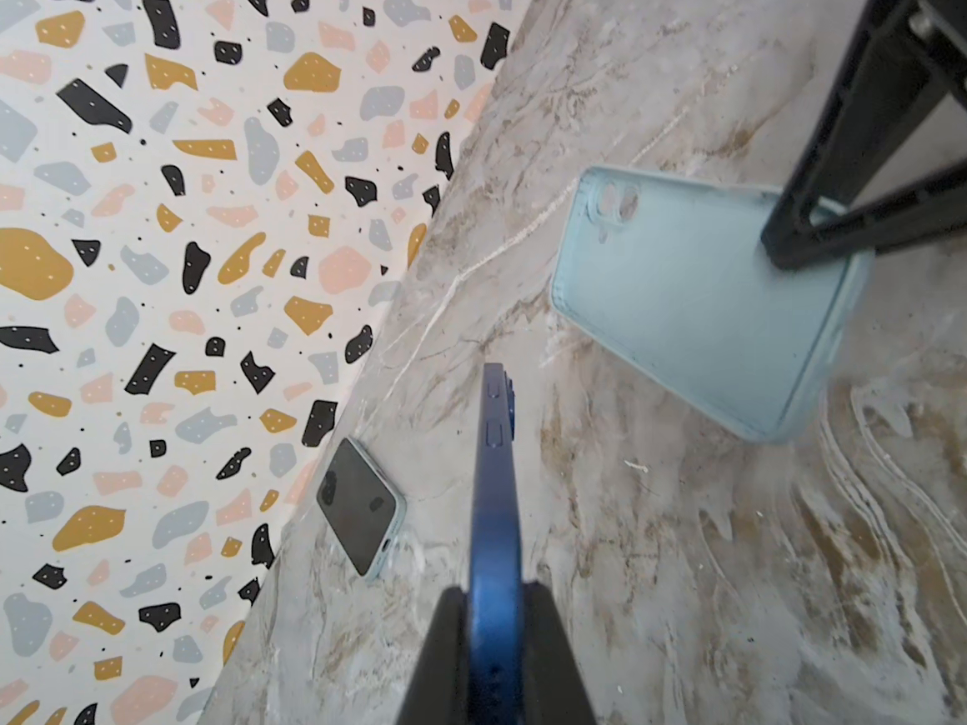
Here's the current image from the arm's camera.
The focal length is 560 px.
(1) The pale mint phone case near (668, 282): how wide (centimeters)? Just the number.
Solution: 7.8
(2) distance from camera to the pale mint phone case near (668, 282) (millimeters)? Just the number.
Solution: 226
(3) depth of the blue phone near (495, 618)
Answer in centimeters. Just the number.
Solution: 7.7
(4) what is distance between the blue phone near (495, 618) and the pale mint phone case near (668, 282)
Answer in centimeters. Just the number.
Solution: 17.2
